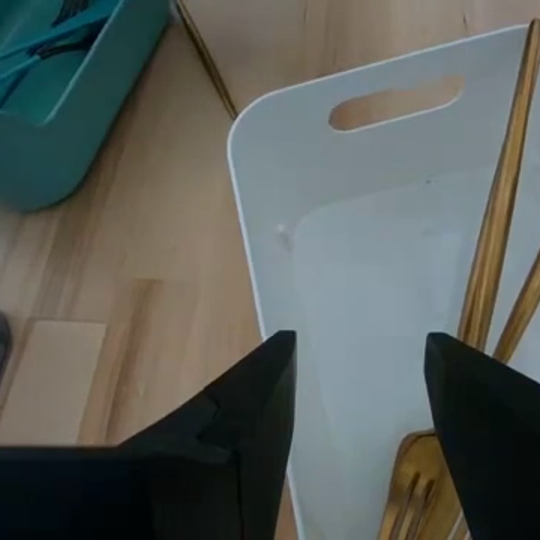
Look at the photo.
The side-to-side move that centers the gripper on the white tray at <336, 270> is 0.004 meters to the left.
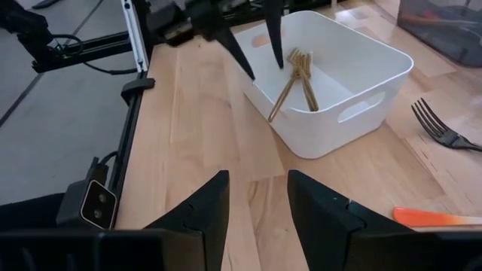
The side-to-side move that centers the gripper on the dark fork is 0.217 meters to the right.
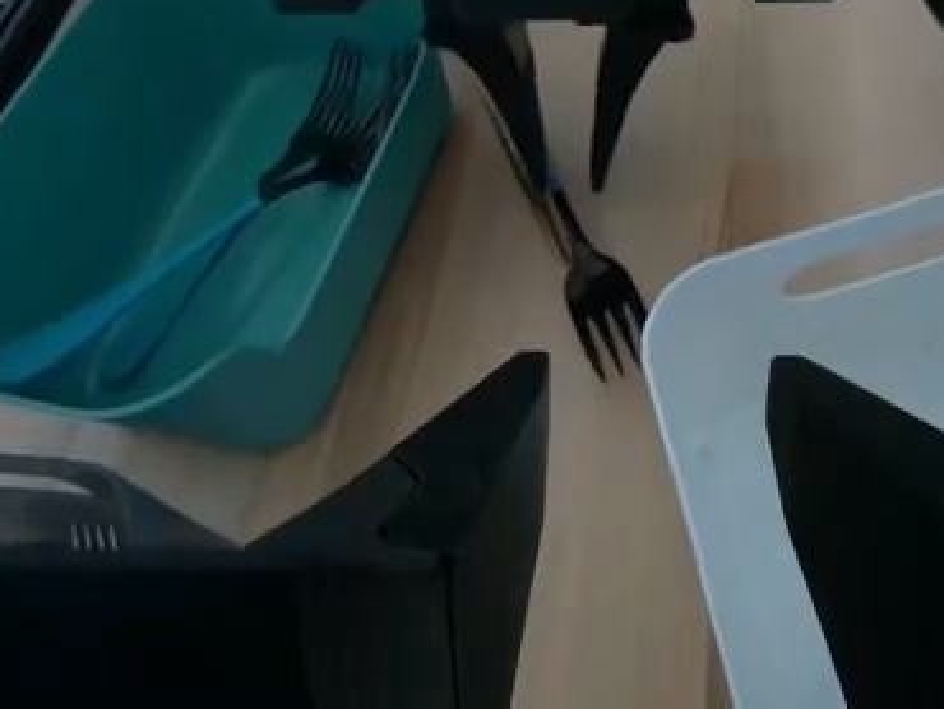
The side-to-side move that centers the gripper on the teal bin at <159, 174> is 0.210 meters to the left.
